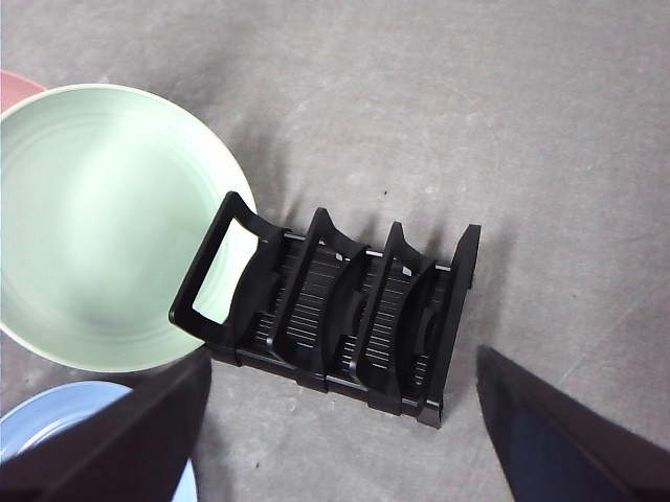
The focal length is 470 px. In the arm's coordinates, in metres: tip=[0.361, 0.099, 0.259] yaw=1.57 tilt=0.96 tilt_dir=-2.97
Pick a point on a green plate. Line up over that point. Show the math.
Green plate: pixel (117, 180)
Where the gripper would land: (422, 476)
Offset right in the picture ~ -0.197 m
Offset up in the picture ~ 0.188 m
Picture right, in the arm's axes = (cos(yaw), sin(yaw)) = (cos(1.57), sin(1.57)) = (0.001, 1.000)
Picture up, in the arm's axes = (-sin(yaw), cos(yaw)) = (-1.000, 0.001)
Move = offset right * picture right + offset up * picture up = -0.197 * (0.001, 1.000) + 0.188 * (-1.000, 0.001) = (-0.188, -0.197) m
Goal = tip + move = (0.361, 0.099) + (-0.188, -0.197) = (0.173, -0.098) m
Length of the move = sqrt((-0.188)**2 + (-0.197)**2) = 0.272 m
Lined up already (within 0.02 m)? 0.272 >= 0.02, so no
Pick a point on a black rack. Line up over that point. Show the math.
Black rack: pixel (331, 314)
Where the gripper would land: (422, 476)
Offset right in the picture ~ -0.054 m
Offset up in the picture ~ 0.104 m
Picture right, in the arm's axes = (cos(yaw), sin(yaw)) = (cos(1.57), sin(1.57)) = (0.001, 1.000)
Picture up, in the arm's axes = (-sin(yaw), cos(yaw)) = (-1.000, 0.001)
Move = offset right * picture right + offset up * picture up = -0.054 * (0.001, 1.000) + 0.104 * (-1.000, 0.001) = (-0.104, -0.054) m
Goal = tip + move = (0.361, 0.099) + (-0.104, -0.054) = (0.257, 0.045) m
Length of the move = sqrt((-0.104)**2 + (-0.054)**2) = 0.117 m
Lined up already (within 0.02 m)? 0.117 >= 0.02, so no
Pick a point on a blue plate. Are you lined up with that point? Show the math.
Blue plate: pixel (54, 410)
Where the gripper would land: (422, 476)
Offset right in the picture ~ -0.276 m
Offset up in the picture ~ 0.048 m
Picture right, in the arm's axes = (cos(yaw), sin(yaw)) = (cos(1.57), sin(1.57)) = (0.001, 1.000)
Picture up, in the arm's axes = (-sin(yaw), cos(yaw)) = (-1.000, 0.001)
Move = offset right * picture right + offset up * picture up = -0.276 * (0.001, 1.000) + 0.048 * (-1.000, 0.001) = (-0.048, -0.276) m
Goal = tip + move = (0.361, 0.099) + (-0.048, -0.276) = (0.313, -0.177) m
Length of the move = sqrt((-0.048)**2 + (-0.276)**2) = 0.280 m
Lined up (within 0.02 m)? 0.280 >= 0.02, so no
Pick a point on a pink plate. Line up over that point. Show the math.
Pink plate: pixel (17, 88)
Where the gripper would land: (422, 476)
Offset right in the picture ~ -0.291 m
Offset up in the picture ~ 0.273 m
Picture right, in the arm's axes = (cos(yaw), sin(yaw)) = (cos(1.57), sin(1.57)) = (0.001, 1.000)
Picture up, in the arm's axes = (-sin(yaw), cos(yaw)) = (-1.000, 0.001)
Move = offset right * picture right + offset up * picture up = -0.291 * (0.001, 1.000) + 0.273 * (-1.000, 0.001) = (-0.273, -0.291) m
Goal = tip + move = (0.361, 0.099) + (-0.273, -0.291) = (0.088, -0.192) m
Length of the move = sqrt((-0.273)**2 + (-0.291)**2) = 0.399 m
Lined up already (within 0.02 m)? 0.399 >= 0.02, so no
